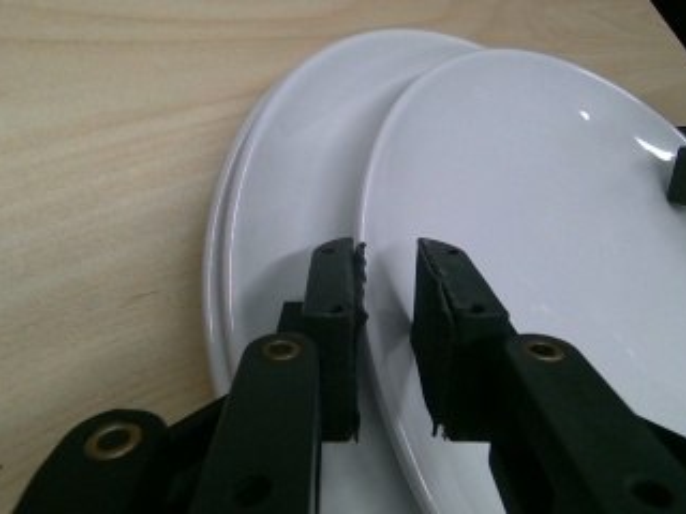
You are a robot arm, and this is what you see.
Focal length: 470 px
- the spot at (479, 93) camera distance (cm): 17
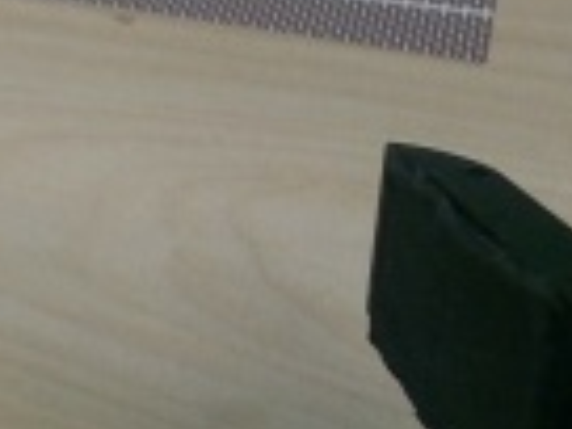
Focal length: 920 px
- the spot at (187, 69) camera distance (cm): 19
